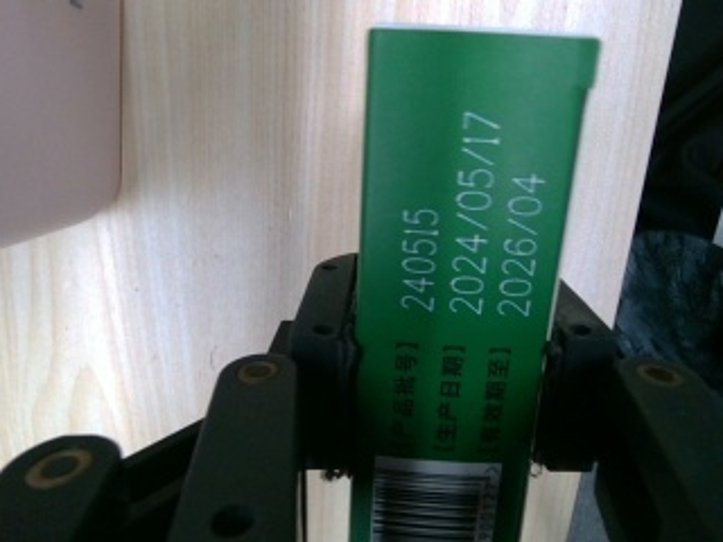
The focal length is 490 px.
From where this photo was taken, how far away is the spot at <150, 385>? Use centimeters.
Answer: 23.0
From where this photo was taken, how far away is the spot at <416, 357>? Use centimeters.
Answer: 7.7
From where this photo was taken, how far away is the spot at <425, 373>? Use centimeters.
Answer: 7.7
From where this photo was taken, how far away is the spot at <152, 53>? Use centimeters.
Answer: 19.1
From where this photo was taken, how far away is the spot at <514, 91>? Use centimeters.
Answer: 6.4
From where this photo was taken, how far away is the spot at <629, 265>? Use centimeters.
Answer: 25.7
